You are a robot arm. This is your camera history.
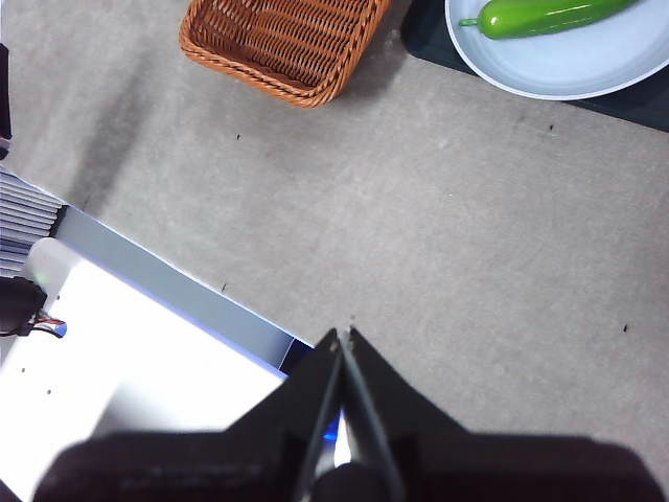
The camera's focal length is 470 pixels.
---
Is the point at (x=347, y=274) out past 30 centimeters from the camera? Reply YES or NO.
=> YES
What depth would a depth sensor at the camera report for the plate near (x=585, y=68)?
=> About 37.5 centimeters from the camera.
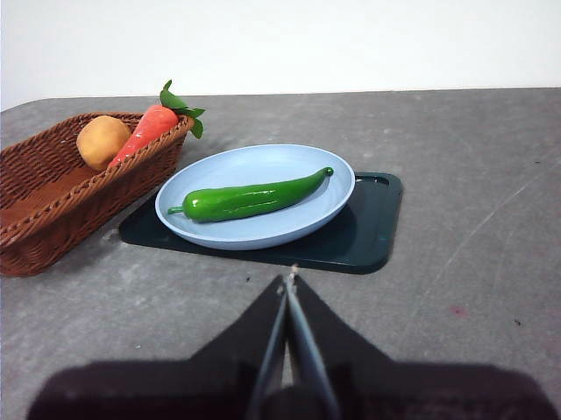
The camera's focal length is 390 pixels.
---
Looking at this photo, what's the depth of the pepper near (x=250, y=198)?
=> The depth is 37.7 centimeters.
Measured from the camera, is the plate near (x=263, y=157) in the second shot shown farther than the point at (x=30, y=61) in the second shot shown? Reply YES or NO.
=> NO
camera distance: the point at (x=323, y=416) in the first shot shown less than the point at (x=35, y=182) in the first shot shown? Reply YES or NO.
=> YES
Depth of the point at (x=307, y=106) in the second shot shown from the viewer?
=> Estimated at 68.3 centimeters.
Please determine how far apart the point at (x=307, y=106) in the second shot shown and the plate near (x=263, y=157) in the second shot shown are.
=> Somewhere around 25.3 centimeters.
